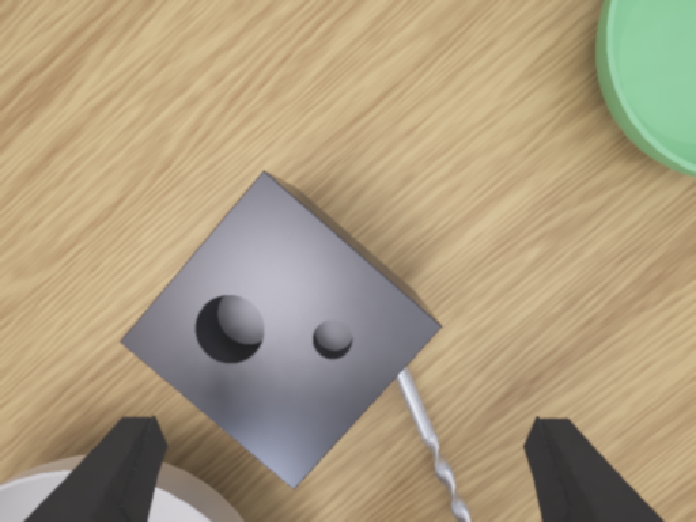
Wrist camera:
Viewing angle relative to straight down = 5 deg
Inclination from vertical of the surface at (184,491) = 5 deg
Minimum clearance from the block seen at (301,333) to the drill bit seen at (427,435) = 1.0 centimeters
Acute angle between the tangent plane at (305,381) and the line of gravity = 90 deg
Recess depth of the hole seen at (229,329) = 2.4 centimeters
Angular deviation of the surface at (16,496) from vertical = 33 deg
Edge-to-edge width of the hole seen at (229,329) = 2.1 centimeters
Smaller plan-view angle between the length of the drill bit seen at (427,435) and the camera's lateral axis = 67 deg
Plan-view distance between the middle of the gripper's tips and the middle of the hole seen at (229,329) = 4.1 centimeters
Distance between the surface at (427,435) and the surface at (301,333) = 10.2 centimeters
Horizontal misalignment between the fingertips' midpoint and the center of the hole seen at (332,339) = 1.6 centimeters
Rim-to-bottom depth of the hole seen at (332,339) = 1.0 centimeters
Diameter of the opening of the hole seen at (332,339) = 1.2 centimeters
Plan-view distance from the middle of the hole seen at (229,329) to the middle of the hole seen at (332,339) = 3.1 centimeters
